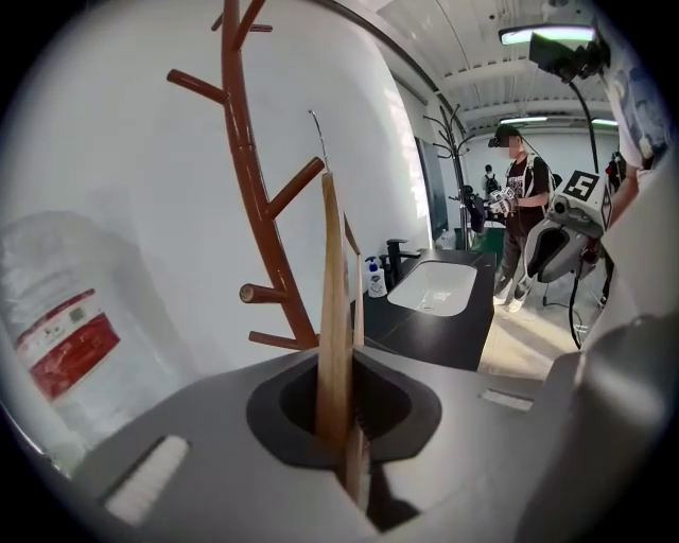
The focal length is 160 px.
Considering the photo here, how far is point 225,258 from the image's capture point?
0.351 m

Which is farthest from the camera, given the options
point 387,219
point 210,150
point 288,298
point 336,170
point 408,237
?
point 408,237

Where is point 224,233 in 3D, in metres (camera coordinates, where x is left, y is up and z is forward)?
(0.289, 0.089, 0.343)

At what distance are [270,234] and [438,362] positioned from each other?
0.436 meters

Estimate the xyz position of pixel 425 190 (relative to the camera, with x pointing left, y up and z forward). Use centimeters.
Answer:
(-65.7, 60.7, 106.6)

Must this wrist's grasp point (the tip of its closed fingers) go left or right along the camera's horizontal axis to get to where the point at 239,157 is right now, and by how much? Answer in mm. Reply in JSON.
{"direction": "left", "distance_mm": 126}

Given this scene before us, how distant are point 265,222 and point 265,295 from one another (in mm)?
90

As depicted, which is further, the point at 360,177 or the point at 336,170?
the point at 360,177

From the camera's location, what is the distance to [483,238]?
4.786ft

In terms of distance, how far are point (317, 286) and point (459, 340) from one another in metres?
0.459

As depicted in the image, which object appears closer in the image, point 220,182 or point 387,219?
point 220,182

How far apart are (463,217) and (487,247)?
0.887 metres

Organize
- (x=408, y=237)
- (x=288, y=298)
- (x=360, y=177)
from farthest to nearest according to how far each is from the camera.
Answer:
(x=408, y=237) → (x=360, y=177) → (x=288, y=298)

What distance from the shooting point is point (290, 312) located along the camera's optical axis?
217 mm

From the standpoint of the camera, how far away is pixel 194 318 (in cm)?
31.0

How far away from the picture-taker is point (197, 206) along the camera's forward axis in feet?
0.954

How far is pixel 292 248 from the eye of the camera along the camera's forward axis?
1.539 ft

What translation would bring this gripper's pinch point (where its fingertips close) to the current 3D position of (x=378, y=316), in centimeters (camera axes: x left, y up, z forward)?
(-12.4, -11.1, 42.3)

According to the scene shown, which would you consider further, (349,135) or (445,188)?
(445,188)

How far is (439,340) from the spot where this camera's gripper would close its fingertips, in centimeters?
39.0

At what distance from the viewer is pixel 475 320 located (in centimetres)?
37.4

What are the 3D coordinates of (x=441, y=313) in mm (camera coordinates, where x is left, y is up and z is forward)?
(-342, -149, 474)

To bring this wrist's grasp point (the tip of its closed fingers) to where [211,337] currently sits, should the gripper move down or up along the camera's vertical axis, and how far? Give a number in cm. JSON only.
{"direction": "down", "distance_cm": 12.9}

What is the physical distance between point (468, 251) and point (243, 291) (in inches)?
41.44

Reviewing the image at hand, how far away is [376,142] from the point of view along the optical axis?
663 millimetres

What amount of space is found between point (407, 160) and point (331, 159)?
0.661m

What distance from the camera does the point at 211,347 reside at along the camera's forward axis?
0.338m
